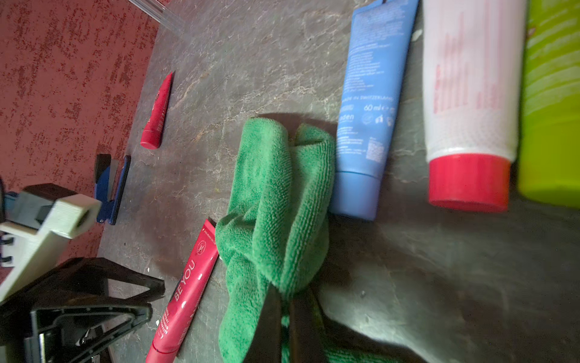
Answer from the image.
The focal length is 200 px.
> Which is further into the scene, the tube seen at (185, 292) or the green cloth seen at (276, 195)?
the tube
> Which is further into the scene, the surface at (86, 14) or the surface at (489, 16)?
the surface at (86, 14)
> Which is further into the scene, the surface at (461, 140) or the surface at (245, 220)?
the surface at (245, 220)
